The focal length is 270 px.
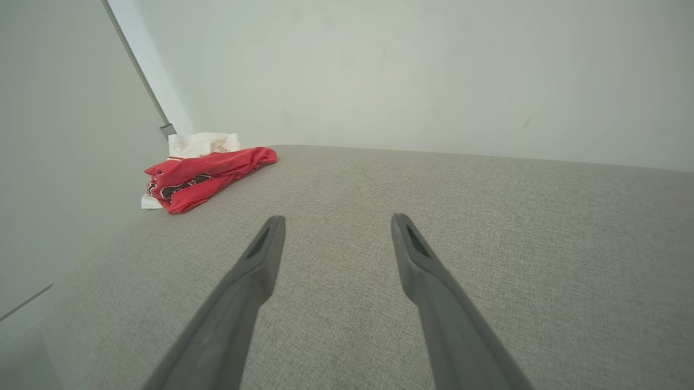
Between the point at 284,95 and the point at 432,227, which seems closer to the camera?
the point at 432,227

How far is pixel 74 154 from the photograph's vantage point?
807mm

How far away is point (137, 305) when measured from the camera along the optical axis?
0.281 meters

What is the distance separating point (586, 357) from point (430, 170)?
25.7cm

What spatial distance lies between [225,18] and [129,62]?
458mm

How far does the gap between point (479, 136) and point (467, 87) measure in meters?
0.096

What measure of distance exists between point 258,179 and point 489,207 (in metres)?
0.345

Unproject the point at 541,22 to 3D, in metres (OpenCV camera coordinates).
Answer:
(0.295, -0.292, 0.382)

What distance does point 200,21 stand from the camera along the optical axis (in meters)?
0.748

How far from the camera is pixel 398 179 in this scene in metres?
0.343

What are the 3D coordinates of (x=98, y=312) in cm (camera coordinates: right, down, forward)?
(-28.6, 11.3, 29.4)

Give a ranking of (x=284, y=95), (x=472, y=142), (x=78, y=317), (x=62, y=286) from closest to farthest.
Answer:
(x=78, y=317), (x=62, y=286), (x=472, y=142), (x=284, y=95)

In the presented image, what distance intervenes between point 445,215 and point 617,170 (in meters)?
0.212

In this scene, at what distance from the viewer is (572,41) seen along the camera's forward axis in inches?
14.77

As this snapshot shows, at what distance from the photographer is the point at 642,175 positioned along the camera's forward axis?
268 mm

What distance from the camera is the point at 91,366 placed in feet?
0.789

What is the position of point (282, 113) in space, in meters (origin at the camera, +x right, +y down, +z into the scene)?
(-0.188, -0.299, 0.771)

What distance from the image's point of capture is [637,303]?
16.1cm

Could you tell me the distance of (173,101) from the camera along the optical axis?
1014mm

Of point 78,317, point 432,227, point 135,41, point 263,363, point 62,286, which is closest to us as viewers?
point 263,363

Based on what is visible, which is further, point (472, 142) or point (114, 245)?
point (472, 142)

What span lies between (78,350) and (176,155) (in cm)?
32.6
